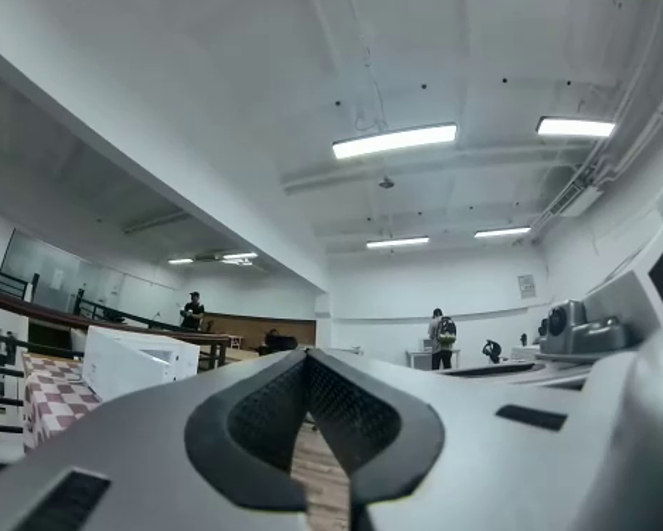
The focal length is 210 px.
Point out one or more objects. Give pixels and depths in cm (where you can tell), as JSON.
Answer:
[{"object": "microwave", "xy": [139, 363], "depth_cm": 46.3}, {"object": "checked worktop", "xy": [54, 392]}]

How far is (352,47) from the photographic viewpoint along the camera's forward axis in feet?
5.097

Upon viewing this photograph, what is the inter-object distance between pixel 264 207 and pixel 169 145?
5.327ft

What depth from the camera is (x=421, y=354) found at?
4035 mm

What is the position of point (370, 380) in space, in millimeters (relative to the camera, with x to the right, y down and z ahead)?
(15, 44, 78)

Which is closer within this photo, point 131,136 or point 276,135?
point 131,136

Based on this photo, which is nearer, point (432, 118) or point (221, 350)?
point (221, 350)

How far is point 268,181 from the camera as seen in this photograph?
2.994 metres

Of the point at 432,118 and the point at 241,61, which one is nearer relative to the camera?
the point at 241,61

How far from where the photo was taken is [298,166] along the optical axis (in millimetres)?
3187

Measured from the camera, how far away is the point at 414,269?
5292mm

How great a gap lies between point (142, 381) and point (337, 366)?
0.704 m

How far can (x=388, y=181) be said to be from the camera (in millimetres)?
2440

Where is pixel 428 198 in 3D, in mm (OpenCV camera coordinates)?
(1867, -1224, 3834)

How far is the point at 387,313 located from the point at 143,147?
210.77 inches

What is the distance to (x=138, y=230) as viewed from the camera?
4263 millimetres

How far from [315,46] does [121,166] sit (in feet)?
7.111

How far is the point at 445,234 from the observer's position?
16.186ft
